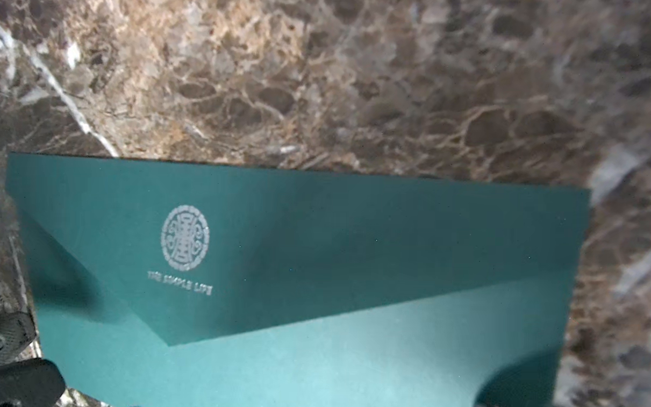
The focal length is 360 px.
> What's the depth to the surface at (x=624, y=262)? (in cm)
8.1 cm
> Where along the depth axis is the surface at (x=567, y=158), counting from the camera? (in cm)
8.2 cm
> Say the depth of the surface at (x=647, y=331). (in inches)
3.2 in
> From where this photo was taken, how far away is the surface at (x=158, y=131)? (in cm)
12.5 cm
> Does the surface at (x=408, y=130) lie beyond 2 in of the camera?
yes
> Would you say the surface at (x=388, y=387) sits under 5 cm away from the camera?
no
